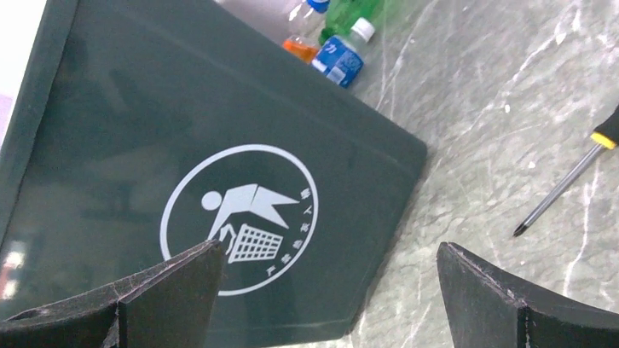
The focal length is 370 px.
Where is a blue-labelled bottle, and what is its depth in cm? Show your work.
Location: (337, 61)
Edge pixels: (330, 36), (362, 60)
Apparent size = sqrt((362 - 330)^2 + (60 - 36)^2) = 40 px
True size: about 5.7 cm
Distance = focal length * true size / apparent size = 370 * 5.7 / 40 = 52.7 cm
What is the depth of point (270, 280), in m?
0.33
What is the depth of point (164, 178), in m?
0.24
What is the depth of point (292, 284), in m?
0.35
